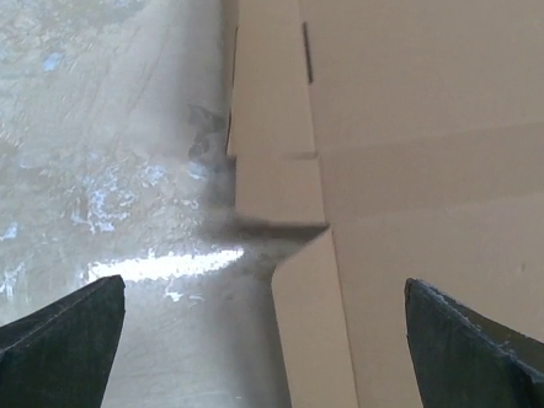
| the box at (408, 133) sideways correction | 90 millimeters to the right |
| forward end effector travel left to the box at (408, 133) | 172 millimeters |
